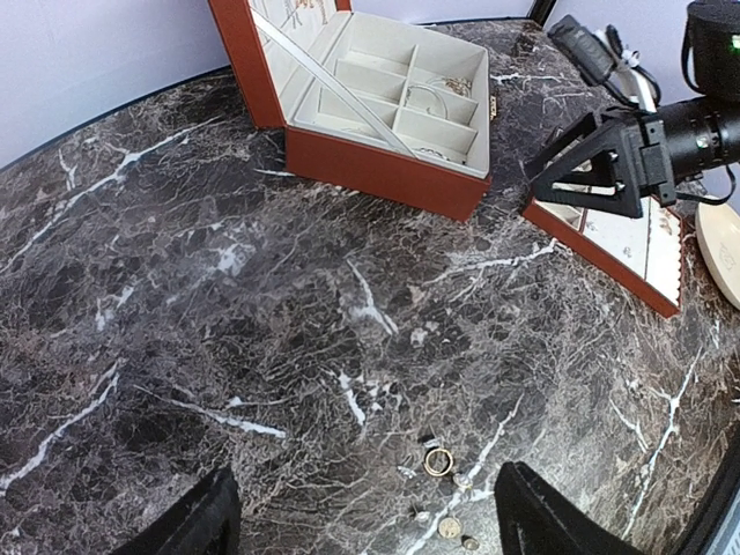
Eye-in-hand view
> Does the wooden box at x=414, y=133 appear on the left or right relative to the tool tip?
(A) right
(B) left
A
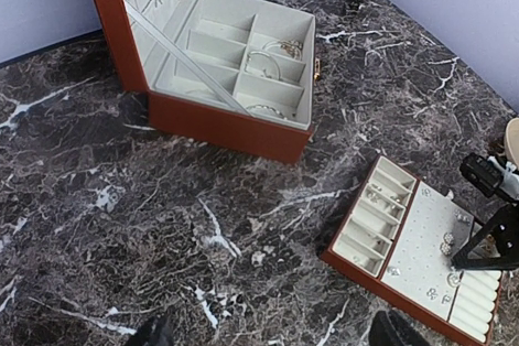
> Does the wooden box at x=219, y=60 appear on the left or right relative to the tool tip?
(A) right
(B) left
B
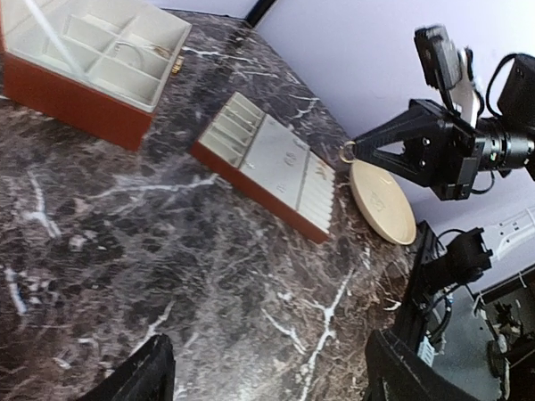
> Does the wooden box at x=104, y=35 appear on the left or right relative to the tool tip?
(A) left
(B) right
A
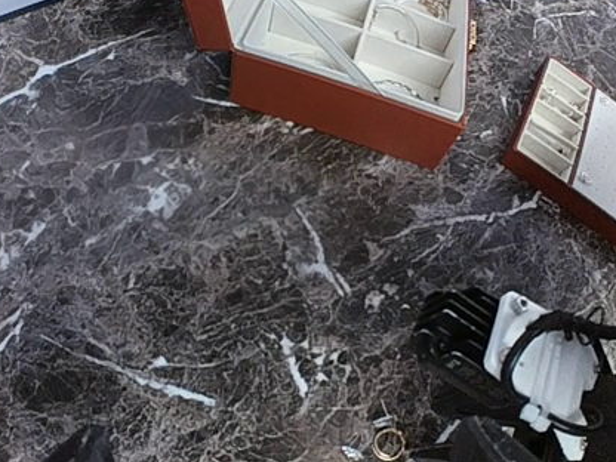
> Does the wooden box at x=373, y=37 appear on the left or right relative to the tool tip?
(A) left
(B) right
B
